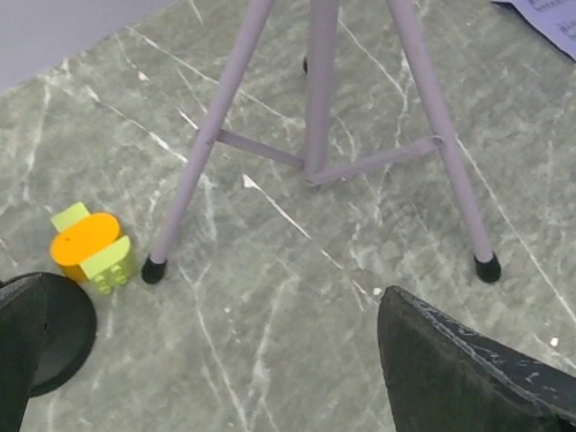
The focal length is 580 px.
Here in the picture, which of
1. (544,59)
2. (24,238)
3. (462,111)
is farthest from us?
(544,59)

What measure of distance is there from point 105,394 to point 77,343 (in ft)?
0.156

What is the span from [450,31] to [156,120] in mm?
351

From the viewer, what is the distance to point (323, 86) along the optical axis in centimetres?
43.9

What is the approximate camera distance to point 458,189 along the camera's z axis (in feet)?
1.474

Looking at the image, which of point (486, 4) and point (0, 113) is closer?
point (0, 113)

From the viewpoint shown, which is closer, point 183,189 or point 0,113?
point 183,189

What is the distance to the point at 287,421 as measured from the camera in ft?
1.444

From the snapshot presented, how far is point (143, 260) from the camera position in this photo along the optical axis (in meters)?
0.518

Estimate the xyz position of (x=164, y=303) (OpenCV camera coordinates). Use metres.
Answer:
(-0.107, 0.076, 0.494)

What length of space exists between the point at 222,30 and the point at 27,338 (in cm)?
61.7

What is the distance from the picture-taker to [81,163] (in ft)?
1.903

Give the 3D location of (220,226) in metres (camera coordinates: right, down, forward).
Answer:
(-0.064, 0.010, 0.538)

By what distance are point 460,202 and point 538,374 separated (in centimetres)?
37.6

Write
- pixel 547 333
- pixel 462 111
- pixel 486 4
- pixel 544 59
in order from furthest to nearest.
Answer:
1. pixel 486 4
2. pixel 544 59
3. pixel 462 111
4. pixel 547 333

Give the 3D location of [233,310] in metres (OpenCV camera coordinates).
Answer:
(-0.047, 0.080, 0.492)

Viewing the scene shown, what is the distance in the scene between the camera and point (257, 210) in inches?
21.60

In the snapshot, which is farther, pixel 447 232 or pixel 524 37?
pixel 524 37

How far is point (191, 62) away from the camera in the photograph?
26.04 inches

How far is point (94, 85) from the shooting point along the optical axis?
0.642m

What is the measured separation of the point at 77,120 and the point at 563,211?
49.1cm

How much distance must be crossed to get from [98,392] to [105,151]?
252mm

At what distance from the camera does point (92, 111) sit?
2.035 feet
